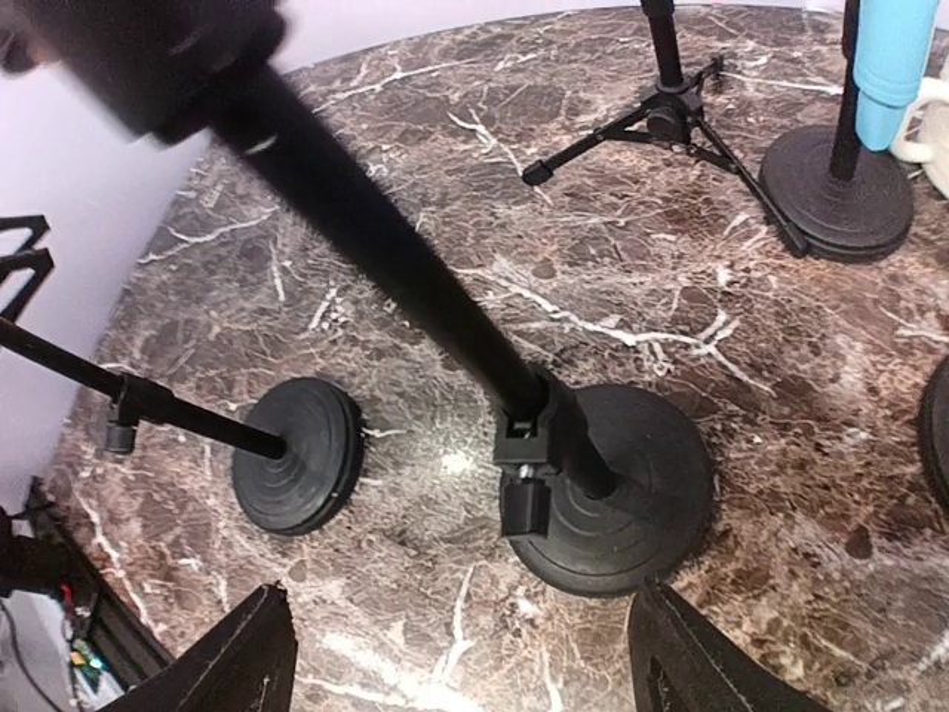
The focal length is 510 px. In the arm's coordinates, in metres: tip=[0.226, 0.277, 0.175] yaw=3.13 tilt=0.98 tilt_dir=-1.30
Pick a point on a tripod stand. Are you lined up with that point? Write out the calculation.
Tripod stand: pixel (298, 445)
Spot straight below the gripper: (588, 599)
Offset right in the image ≈ -0.179 m
Offset up in the image ≈ 0.099 m
Image right, in the arm's axes = (cos(yaw), sin(yaw)) = (cos(3.13), sin(3.13)) = (-1.000, 0.012)
Image up, in the arm's axes = (-sin(yaw), cos(yaw)) = (-0.012, -1.000)
Move = offset right · image right + offset up · image up = -0.179 · (-1.000, 0.012) + 0.099 · (-0.012, -1.000) = (0.178, -0.101) m
Target = tip + move = (0.226, 0.277) + (0.178, -0.101) = (0.404, 0.176) m
Length of the move = √(0.178² + (-0.101)²) = 0.205 m
Lined up (within 0.02 m)? 0.205 ≥ 0.02, so no
